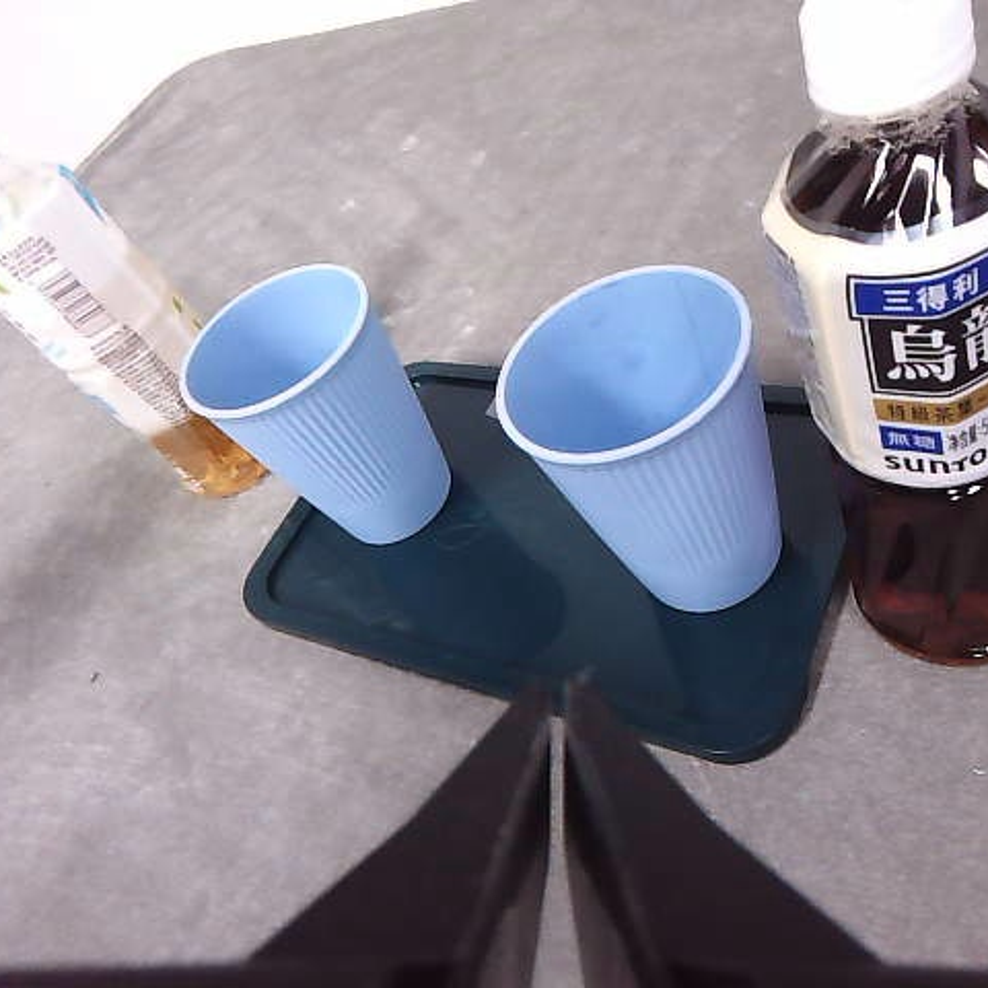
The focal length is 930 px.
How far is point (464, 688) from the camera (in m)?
0.353
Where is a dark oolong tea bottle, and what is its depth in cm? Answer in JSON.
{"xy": [931, 332], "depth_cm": 19.1}
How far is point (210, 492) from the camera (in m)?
0.474
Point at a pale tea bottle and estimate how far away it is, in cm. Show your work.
Position in the image: (79, 309)
Edges: (31, 340), (130, 241)
Size in the image = √((130 − 31)² + (340 − 241)²) = 140 px
Physical size ≈ 5.7 cm
Depth = focal length × physical size / size in the image = 930 × 5.7 / 140 = 37.9 cm
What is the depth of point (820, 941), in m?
0.068
